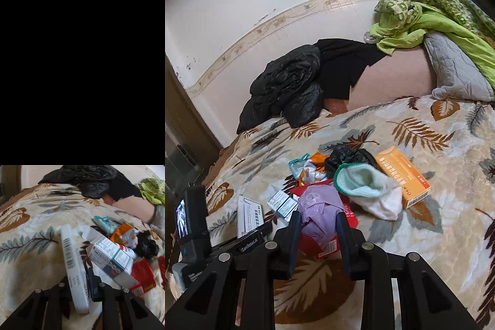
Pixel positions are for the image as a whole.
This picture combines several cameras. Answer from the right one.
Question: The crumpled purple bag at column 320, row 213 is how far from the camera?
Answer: It's 12.0 centimetres away.

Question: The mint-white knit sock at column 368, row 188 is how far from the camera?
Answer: It's 17.4 centimetres away.

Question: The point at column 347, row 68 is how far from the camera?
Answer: It's 50.9 centimetres away.

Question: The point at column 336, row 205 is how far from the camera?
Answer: It's 13.4 centimetres away.

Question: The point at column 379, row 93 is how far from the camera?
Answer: It's 51.9 centimetres away.

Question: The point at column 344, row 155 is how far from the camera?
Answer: It's 22.0 centimetres away.

